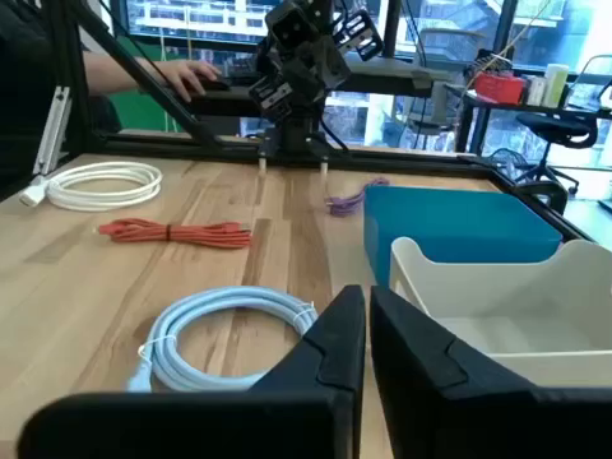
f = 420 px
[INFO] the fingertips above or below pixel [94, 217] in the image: below
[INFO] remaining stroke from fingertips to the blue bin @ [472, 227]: 11 inches
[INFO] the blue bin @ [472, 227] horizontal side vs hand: right
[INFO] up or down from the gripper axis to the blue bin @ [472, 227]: down
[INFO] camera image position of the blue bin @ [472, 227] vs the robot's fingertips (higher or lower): higher
